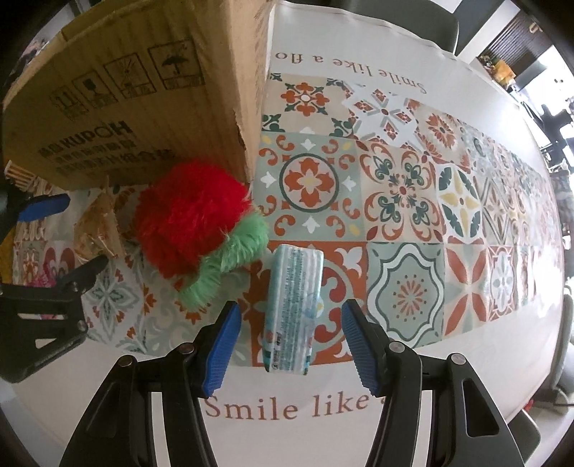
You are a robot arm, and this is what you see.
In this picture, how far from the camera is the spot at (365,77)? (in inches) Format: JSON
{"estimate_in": 8.1}

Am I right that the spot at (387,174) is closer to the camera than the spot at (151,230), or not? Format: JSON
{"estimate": false}

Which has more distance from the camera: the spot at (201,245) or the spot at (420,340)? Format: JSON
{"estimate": "spot at (420,340)"}

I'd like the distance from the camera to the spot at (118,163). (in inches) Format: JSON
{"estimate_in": 4.5}

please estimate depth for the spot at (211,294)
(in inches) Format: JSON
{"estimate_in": 4.6}

